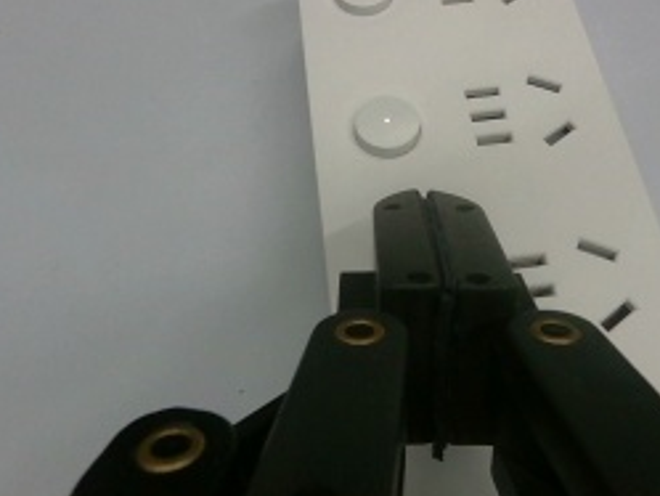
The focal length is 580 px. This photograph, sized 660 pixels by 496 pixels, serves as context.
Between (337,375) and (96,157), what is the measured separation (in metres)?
0.130

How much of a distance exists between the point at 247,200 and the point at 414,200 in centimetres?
6.6

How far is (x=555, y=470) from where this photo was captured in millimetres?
60

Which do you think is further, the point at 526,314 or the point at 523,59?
the point at 523,59

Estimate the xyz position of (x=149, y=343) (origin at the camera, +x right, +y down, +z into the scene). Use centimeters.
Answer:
(-4.3, 2.3, 14.3)

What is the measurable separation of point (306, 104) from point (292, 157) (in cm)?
1.9

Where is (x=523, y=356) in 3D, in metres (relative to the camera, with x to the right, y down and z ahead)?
(0.024, 0.013, 0.069)

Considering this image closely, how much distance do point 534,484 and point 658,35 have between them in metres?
0.163

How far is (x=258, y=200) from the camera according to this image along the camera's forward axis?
15.9 cm

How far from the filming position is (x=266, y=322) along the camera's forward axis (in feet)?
0.466

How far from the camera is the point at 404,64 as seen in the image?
13.4cm

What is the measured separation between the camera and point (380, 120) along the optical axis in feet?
0.411

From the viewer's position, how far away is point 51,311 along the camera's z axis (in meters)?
0.150

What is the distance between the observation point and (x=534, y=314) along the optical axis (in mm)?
76

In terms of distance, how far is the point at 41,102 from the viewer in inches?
7.19

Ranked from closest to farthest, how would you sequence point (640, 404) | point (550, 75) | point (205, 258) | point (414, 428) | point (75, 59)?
point (640, 404) → point (414, 428) → point (550, 75) → point (205, 258) → point (75, 59)

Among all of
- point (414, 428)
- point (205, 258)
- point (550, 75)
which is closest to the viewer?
point (414, 428)

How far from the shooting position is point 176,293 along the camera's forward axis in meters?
0.149

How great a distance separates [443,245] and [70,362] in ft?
0.330

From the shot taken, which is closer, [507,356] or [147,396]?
[507,356]

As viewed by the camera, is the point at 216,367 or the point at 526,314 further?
the point at 216,367

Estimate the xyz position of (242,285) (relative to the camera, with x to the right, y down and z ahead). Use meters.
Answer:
(-0.022, 0.009, 0.148)
